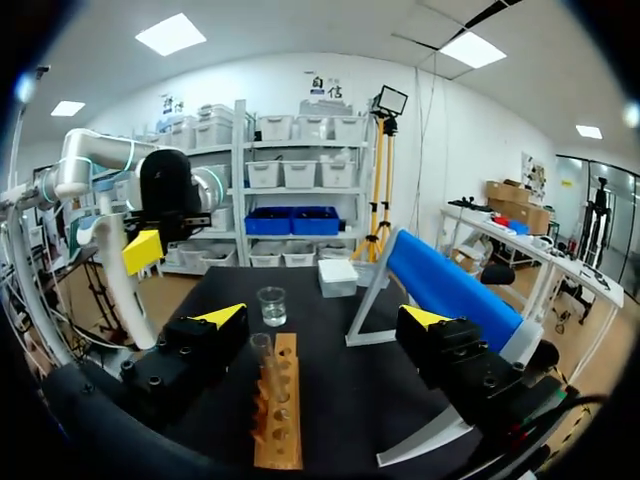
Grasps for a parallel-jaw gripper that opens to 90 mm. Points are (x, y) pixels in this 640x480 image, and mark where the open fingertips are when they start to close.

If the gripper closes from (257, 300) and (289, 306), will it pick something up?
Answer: Yes

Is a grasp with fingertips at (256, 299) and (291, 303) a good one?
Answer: Yes

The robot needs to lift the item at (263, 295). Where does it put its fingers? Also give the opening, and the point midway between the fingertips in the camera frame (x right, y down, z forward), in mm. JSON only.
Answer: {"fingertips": [[255, 305], [290, 301]], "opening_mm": 86, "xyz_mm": [-125, 169, 479]}

